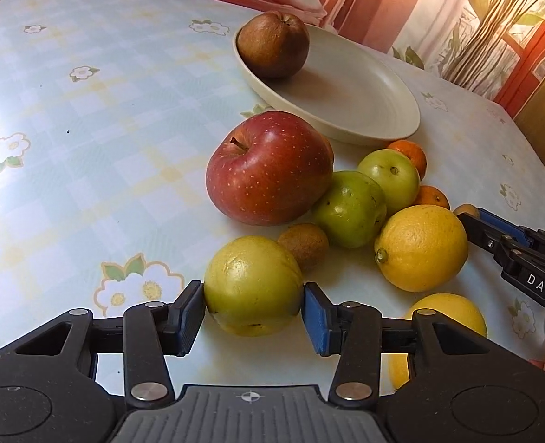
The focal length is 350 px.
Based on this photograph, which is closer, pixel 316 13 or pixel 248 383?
pixel 248 383

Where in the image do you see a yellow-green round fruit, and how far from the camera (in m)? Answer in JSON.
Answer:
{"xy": [253, 285], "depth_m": 0.130}

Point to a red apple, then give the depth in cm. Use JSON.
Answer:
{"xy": [269, 167], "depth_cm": 16.4}

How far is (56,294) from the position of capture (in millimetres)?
146

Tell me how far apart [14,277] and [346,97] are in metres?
0.315

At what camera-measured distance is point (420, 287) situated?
7.60 inches

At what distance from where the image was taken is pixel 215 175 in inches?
6.95

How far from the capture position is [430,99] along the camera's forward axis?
1.368 feet

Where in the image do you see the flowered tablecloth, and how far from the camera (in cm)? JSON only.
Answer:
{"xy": [49, 134], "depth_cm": 19.4}

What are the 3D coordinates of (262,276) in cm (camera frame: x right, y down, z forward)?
(-0.4, 2.1, 13.1)

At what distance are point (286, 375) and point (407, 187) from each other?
14.0 cm

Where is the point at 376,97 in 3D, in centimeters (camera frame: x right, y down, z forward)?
(11.3, -13.0, 34.3)

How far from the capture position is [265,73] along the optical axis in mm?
278

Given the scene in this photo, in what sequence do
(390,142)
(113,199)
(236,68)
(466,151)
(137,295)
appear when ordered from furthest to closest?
1. (466,151)
2. (236,68)
3. (390,142)
4. (113,199)
5. (137,295)

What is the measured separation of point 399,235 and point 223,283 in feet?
0.366

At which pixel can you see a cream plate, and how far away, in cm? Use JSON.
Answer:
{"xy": [351, 97], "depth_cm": 32.6}

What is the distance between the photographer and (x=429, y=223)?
7.44 inches

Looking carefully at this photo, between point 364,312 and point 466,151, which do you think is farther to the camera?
point 466,151

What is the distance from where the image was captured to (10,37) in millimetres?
233

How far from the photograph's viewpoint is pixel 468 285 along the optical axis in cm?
24.4

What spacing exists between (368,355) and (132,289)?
127 millimetres
